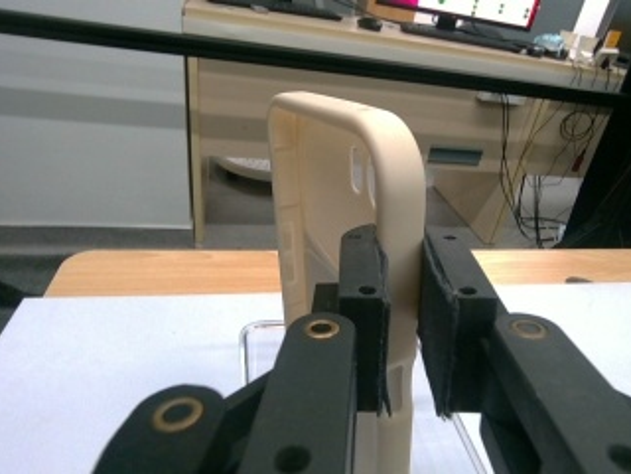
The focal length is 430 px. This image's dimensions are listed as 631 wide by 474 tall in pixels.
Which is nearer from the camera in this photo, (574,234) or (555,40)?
(574,234)

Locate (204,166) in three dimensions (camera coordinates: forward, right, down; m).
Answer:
(1.441, -0.361, -0.230)

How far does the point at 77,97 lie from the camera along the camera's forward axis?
121.9 cm

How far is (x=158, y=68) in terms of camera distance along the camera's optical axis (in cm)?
120.8

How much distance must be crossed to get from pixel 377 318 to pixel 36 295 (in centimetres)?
143.4

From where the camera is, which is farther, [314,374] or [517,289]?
[517,289]

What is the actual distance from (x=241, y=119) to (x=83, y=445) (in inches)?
47.38

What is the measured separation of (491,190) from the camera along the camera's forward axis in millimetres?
1718

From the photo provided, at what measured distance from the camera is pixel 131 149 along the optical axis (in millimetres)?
1312

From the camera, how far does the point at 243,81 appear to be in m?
1.288

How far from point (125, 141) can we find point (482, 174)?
1.335m

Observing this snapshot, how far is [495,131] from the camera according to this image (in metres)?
1.488

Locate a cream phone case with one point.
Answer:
[350,198]

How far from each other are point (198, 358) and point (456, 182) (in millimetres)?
1872

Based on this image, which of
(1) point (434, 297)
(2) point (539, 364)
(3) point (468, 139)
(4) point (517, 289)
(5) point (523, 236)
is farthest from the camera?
(5) point (523, 236)

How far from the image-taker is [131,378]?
293 mm

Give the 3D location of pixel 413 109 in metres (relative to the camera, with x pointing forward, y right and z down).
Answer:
(1.408, 0.328, -0.426)

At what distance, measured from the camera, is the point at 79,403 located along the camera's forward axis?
0.899 feet
